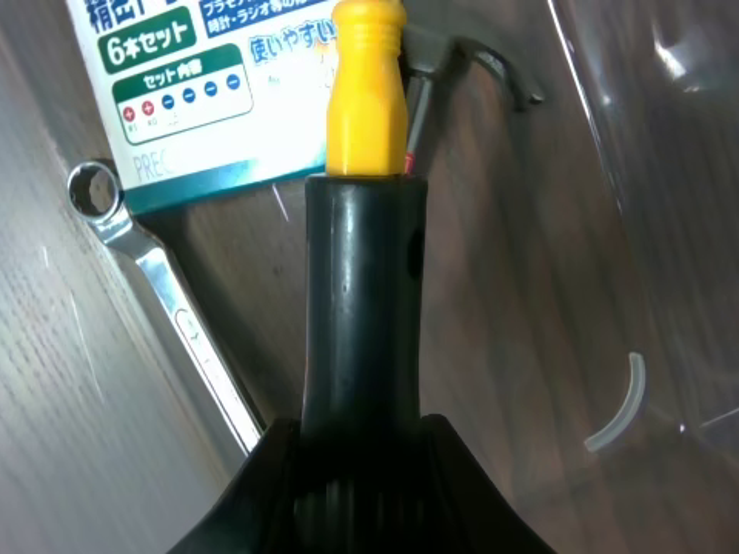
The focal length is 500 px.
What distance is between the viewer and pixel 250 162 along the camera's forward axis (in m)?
0.124

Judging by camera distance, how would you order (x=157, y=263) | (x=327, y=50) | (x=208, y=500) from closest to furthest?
(x=327, y=50) < (x=157, y=263) < (x=208, y=500)

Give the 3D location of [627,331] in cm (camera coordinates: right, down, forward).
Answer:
(8.9, 1.9, 17.6)

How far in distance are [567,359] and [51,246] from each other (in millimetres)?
177

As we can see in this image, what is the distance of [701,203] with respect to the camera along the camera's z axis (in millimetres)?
169

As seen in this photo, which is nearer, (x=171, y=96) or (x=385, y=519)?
(x=385, y=519)

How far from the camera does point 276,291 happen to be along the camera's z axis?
164 mm

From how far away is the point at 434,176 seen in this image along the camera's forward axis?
161mm

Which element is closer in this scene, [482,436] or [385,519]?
[385,519]

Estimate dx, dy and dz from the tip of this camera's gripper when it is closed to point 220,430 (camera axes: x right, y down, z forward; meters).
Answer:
(-0.048, 0.019, 0.077)

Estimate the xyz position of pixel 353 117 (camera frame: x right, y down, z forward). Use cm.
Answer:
(-0.3, -2.5, 7.8)

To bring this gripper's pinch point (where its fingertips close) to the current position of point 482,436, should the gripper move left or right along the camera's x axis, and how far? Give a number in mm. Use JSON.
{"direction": "right", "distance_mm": 44}

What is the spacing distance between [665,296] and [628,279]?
0.59 inches

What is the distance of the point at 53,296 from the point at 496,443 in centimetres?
16.0

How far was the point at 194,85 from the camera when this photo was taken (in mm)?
120

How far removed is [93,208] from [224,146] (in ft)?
0.193

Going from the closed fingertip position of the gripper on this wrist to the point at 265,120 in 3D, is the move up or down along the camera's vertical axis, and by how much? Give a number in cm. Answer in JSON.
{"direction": "up", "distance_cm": 7.2}

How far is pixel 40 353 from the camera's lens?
16.2 cm

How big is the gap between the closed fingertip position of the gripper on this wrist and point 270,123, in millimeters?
79

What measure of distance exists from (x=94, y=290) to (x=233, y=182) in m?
0.070

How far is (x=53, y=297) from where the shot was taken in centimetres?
15.9

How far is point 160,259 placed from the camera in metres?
0.155

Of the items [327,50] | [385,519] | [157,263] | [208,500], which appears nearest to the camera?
[385,519]

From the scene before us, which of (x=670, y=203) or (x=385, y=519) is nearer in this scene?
(x=385, y=519)

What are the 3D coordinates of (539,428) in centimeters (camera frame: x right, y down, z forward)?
(6.1, 5.4, 18.1)

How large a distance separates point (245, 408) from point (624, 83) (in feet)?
0.529

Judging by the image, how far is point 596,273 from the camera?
171 millimetres
